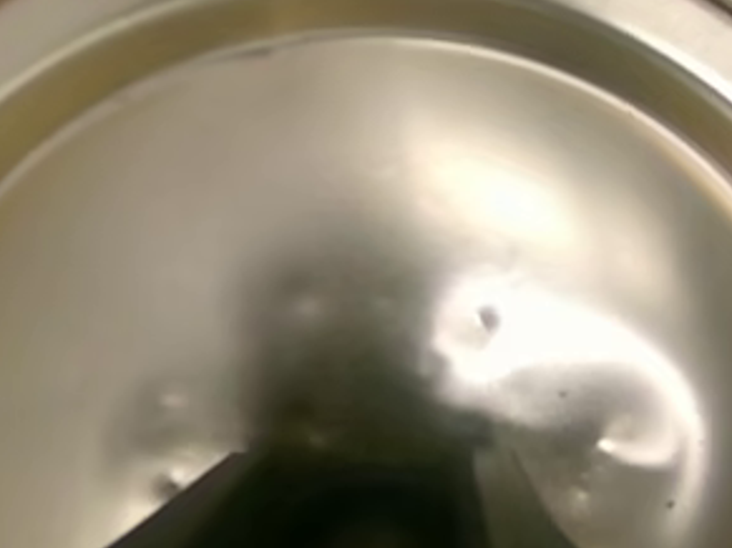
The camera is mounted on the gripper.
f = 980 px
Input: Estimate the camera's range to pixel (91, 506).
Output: The depth of pixel (91, 506) is 5.4 inches.
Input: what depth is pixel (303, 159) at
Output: The z-distance from the camera to pixel (303, 159) is 5.1 inches.
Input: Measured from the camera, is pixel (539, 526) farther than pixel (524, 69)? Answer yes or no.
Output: no
